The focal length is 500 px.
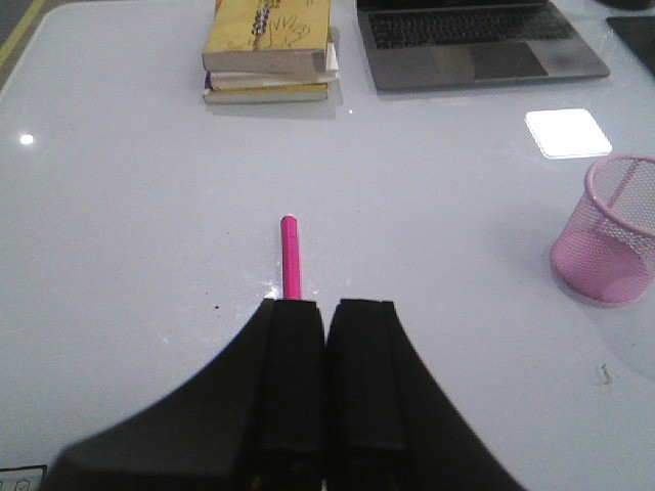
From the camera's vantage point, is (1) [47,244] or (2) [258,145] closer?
(1) [47,244]

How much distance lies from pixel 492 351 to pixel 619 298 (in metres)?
0.119

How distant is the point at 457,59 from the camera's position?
0.666 metres

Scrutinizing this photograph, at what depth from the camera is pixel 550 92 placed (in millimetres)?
630

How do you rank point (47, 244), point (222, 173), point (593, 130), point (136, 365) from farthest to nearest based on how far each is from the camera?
point (593, 130) > point (222, 173) > point (47, 244) > point (136, 365)

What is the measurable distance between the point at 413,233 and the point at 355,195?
0.246ft

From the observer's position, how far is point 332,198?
515 mm

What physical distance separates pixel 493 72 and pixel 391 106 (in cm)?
14.6

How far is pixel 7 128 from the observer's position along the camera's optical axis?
596 mm

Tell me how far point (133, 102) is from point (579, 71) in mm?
564

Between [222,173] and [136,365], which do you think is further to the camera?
[222,173]

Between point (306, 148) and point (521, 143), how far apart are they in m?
0.242

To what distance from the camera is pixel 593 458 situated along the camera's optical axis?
0.350m

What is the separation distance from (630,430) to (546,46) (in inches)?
20.07

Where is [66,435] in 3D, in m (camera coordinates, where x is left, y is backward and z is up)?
(0.189, -0.364, -0.153)

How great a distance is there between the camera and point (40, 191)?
52.7 centimetres

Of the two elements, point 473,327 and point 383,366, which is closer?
point 383,366

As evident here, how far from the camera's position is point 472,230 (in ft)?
1.593

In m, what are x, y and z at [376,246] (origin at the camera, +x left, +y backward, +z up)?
(-0.045, -0.474, -0.022)

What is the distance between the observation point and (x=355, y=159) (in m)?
0.554

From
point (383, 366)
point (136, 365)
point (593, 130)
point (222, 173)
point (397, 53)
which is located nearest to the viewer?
point (383, 366)

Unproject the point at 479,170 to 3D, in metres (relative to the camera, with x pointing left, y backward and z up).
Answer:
(-0.162, -0.541, 0.056)

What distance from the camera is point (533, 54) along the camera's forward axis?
2.202 feet
